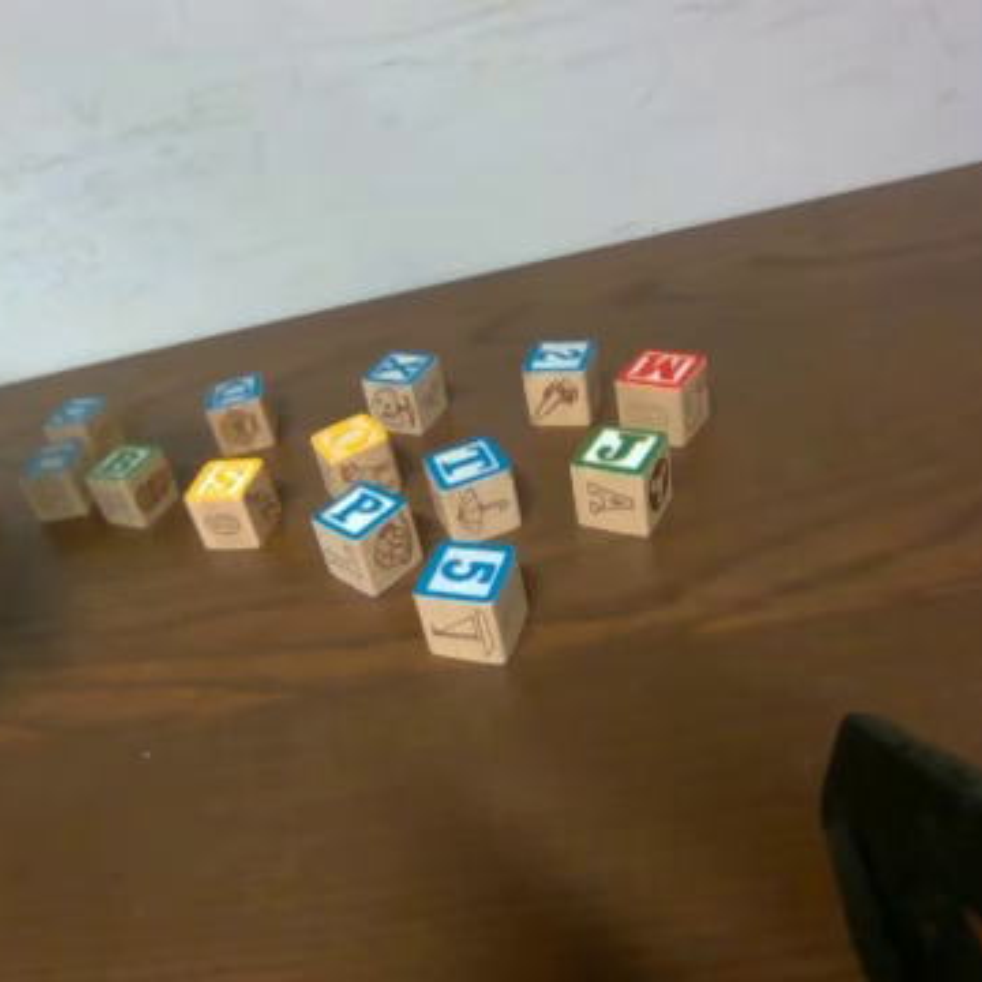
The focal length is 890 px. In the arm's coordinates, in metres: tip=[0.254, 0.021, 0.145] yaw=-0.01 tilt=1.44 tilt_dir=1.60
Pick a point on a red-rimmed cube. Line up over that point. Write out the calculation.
Red-rimmed cube: pixel (661, 383)
Going straight down, the gripper lands: below the picture
Gap right in the picture ≈ 0.100 m
Gap up in the picture ≈ 0.281 m
Picture right, in the arm's axes = (cos(yaw), sin(yaw)) = (cos(-0.01), sin(-0.01)) = (1.000, -0.010)
Picture up, in the arm's axes = (-sin(yaw), cos(yaw)) = (0.010, 1.000)
Move = gap right * picture right + gap up * picture up = 0.100 * (1.000, -0.010) + 0.281 * (0.010, 1.000) = (0.103, 0.280) m
New position = tip + move = (0.254, 0.021) + (0.103, 0.280) = (0.357, 0.301) m
Distance to move = sqrt(0.103^2 + 0.280^2) = 0.298 m
Lined up to begin with (within 0.02 m)? 0.298 >= 0.02, so no
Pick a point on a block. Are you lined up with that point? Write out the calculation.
Block: pixel (467, 587)
Going straight down, the gripper lands: below the picture
Gap right in the picture ≈ 0.005 m
Gap up in the picture ≈ 0.176 m
Picture right, in the arm's axes = (cos(yaw), sin(yaw)) = (cos(-0.01), sin(-0.01)) = (1.000, -0.010)
Picture up, in the arm's axes = (-sin(yaw), cos(yaw)) = (0.010, 1.000)
Move = gap right * picture right + gap up * picture up = 0.005 * (1.000, -0.010) + 0.176 * (0.010, 1.000) = (0.007, 0.176) m
New position = tip + move = (0.254, 0.021) + (0.007, 0.176) = (0.261, 0.197) m
Distance to move = sqrt(0.007^2 + 0.176^2) = 0.176 m
Lined up (within 0.02 m)? 0.176 >= 0.02, so no
